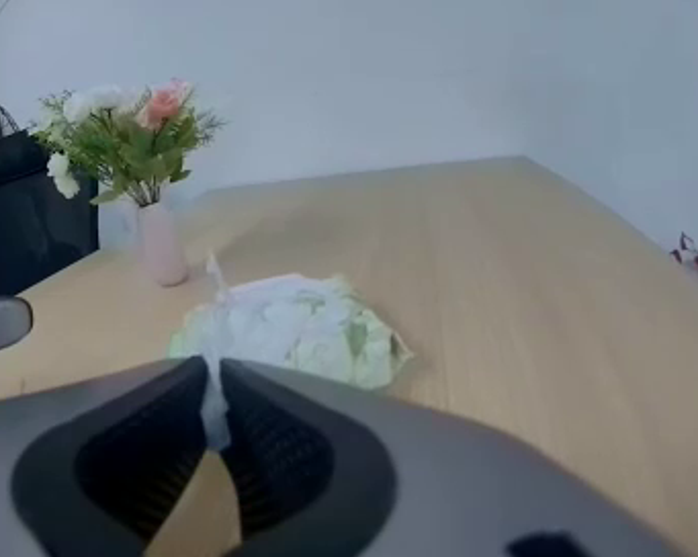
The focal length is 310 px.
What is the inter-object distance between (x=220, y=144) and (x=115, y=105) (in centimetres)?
73.2

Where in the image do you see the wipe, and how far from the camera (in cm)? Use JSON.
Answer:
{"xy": [215, 394], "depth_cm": 10.3}

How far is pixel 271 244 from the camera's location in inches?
19.71

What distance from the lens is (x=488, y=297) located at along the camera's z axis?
33.5 cm

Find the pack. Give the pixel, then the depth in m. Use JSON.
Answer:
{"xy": [297, 320], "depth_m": 0.219}

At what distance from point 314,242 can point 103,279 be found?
38.4 cm

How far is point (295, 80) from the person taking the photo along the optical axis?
785 millimetres

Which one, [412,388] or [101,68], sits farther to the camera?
[101,68]

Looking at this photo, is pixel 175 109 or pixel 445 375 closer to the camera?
pixel 445 375

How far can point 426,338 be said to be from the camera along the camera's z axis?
29.6cm

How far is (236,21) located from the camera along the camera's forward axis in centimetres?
69.9

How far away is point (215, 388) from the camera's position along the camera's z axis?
0.103 m

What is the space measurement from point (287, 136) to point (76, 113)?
719mm

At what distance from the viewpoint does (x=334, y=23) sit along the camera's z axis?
0.698 meters

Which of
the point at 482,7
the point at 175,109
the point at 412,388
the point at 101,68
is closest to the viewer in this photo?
the point at 412,388

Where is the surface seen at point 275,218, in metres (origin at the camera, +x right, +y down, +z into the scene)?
(-0.147, -0.122, 0.618)

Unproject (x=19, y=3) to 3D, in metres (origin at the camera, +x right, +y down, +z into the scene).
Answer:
(-1.610, -1.449, 0.565)

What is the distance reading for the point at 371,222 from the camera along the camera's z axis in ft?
1.760

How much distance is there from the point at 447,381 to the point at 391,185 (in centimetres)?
54.8
